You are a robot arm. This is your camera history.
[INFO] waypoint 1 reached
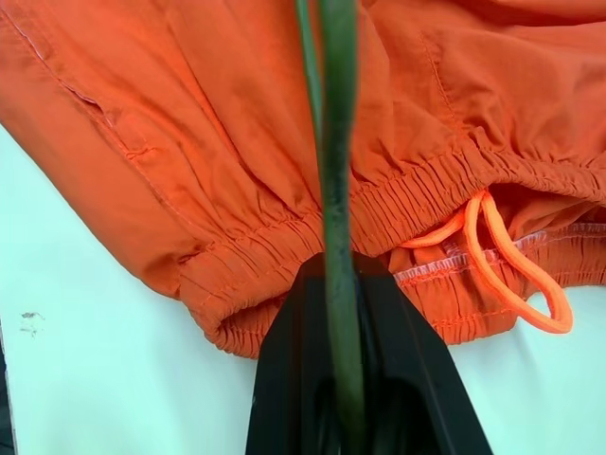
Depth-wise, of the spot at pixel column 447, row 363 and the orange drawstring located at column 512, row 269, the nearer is the spot at pixel column 447, row 363.
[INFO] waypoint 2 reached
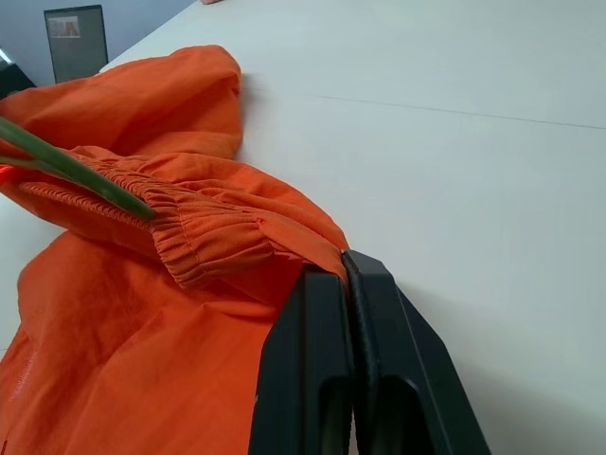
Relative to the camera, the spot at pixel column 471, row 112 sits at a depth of 27 cm.
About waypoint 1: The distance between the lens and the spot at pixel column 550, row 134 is 11 cm.
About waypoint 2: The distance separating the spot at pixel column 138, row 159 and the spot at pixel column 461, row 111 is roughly 22 cm.
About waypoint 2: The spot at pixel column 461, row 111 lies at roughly 27 cm from the camera.
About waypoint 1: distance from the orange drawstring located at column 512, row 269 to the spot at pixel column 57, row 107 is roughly 14 cm
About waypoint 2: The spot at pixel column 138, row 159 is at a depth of 18 cm.
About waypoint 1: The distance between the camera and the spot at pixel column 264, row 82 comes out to 12 cm.
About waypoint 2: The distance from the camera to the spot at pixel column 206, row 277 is 10 cm.
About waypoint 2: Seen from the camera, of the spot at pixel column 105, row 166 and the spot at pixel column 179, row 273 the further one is the spot at pixel column 105, row 166.
